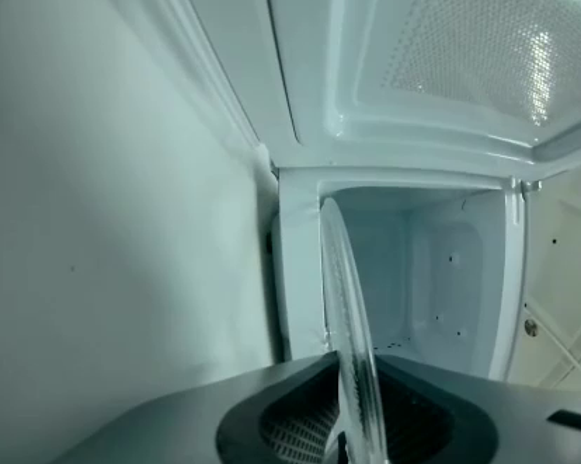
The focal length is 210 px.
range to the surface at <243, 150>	142 millimeters.
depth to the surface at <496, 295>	131 millimeters.
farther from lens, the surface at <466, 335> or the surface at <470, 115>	The surface at <466, 335>.
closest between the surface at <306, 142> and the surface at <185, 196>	The surface at <185, 196>.
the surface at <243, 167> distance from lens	144 millimeters.
